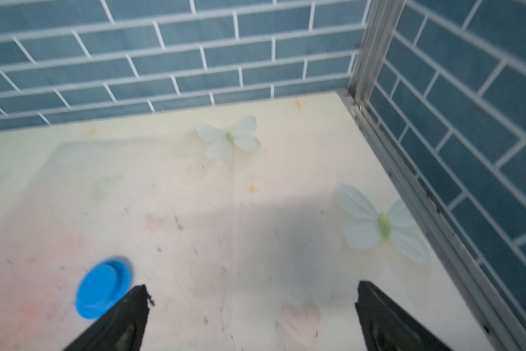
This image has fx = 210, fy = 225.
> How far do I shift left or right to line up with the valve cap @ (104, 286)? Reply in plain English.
Lining my fingers up with the valve cap @ (104, 286) takes a sideways move of 14.4 cm to the left.
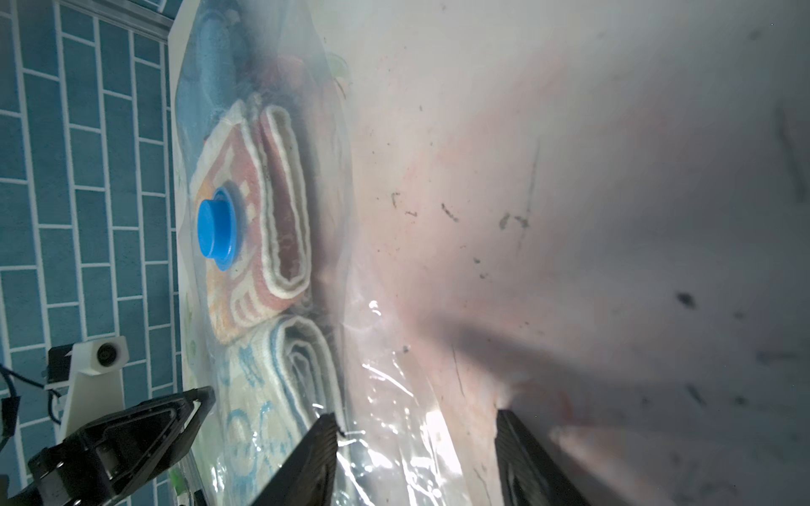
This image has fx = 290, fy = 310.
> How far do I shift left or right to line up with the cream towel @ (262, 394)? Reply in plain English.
Lining my fingers up with the cream towel @ (262, 394) takes a sideways move of 9.4 cm to the left.
